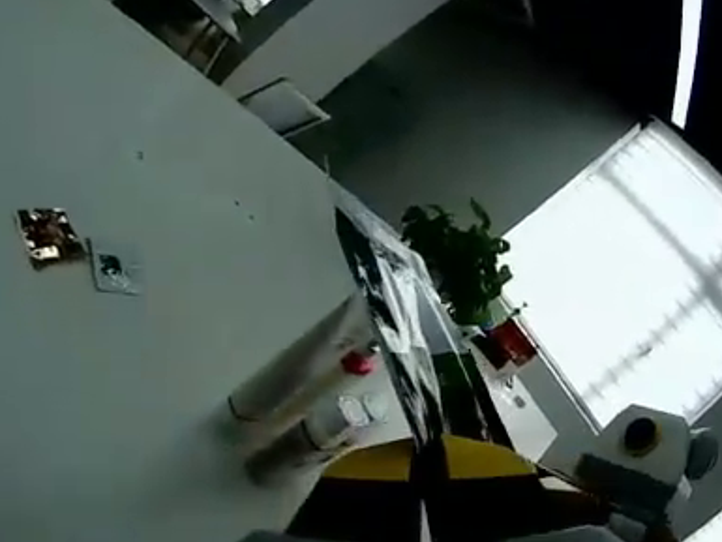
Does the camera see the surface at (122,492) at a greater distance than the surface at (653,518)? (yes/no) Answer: Yes
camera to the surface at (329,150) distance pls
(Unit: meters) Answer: 3.586
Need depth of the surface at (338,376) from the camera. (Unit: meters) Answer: 0.327
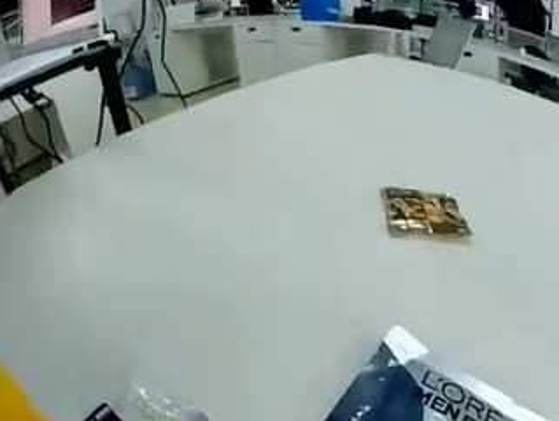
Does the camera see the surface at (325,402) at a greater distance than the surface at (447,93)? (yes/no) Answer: No
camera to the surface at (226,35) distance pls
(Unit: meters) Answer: 3.395
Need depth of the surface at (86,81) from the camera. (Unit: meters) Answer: 1.764
